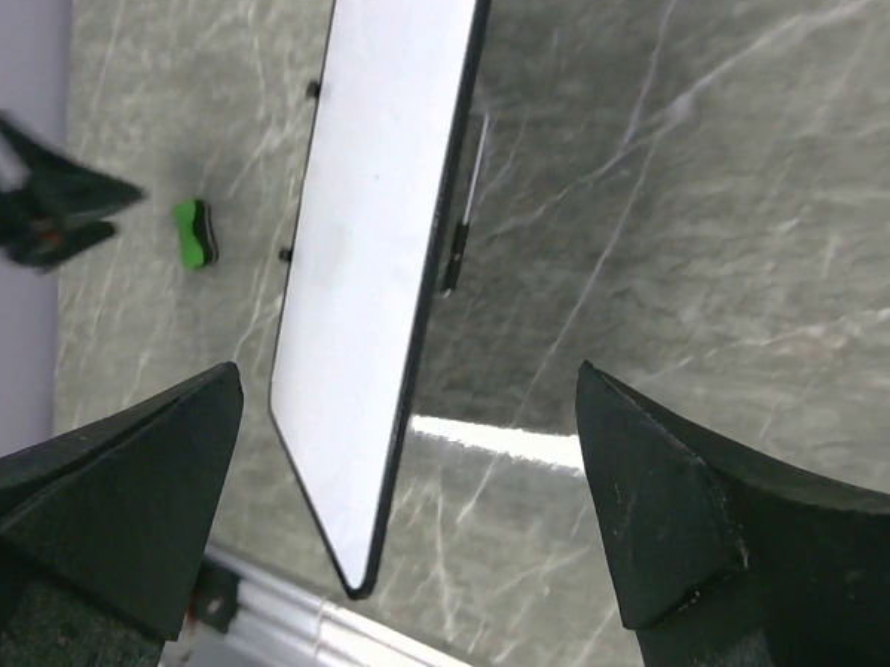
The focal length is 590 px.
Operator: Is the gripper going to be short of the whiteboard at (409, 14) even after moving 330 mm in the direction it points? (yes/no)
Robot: No.
